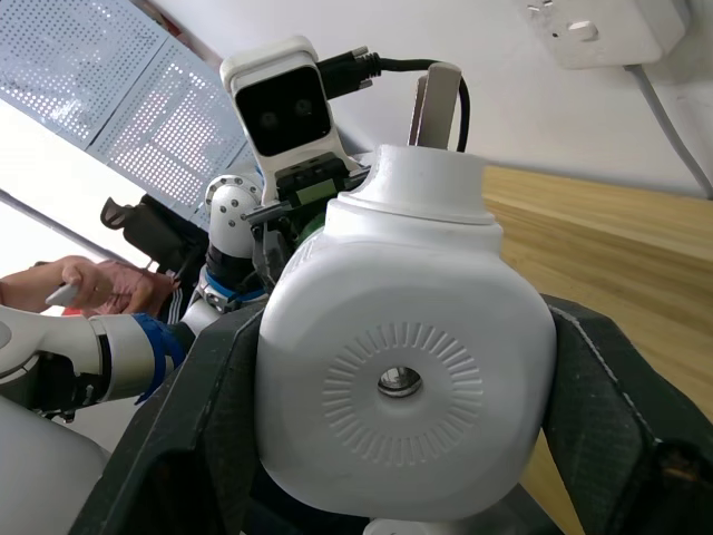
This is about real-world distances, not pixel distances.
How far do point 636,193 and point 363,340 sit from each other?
19.67 inches

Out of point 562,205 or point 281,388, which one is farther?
point 562,205

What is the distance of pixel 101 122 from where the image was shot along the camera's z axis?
120.7cm

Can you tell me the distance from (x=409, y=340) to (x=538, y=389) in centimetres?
2.6

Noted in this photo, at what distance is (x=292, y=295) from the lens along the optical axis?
0.255ft

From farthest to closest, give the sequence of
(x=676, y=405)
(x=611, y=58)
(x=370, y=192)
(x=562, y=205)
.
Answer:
(x=562, y=205), (x=611, y=58), (x=370, y=192), (x=676, y=405)

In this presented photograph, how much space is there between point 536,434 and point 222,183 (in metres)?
0.30

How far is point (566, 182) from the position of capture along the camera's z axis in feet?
1.87

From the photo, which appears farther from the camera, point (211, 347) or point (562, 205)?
point (562, 205)

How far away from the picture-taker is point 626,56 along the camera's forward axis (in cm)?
30.7

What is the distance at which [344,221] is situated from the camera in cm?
8.6

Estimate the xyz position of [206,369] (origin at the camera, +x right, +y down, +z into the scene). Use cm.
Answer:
(-2.4, 1.6, 7.0)

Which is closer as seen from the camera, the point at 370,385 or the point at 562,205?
the point at 370,385

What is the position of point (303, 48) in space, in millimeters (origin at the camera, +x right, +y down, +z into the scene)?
(-25, -103, 206)

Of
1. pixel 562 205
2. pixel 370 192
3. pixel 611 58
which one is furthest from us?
pixel 562 205

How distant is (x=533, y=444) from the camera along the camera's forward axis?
0.09 meters

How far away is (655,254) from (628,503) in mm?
436

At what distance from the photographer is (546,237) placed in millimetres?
544

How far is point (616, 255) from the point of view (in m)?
0.45

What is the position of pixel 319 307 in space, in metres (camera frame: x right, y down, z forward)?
(-0.006, 0.007, 0.077)

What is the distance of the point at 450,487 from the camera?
0.09 m

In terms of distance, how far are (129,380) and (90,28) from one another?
1171 millimetres

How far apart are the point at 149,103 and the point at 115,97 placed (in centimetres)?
8.7
